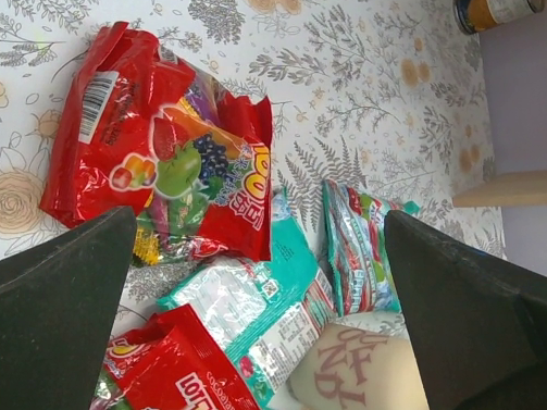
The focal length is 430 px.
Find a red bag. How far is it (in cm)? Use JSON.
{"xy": [153, 135], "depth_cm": 26.1}
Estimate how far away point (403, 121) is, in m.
0.556
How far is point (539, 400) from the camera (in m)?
0.068
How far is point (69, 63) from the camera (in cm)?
29.3
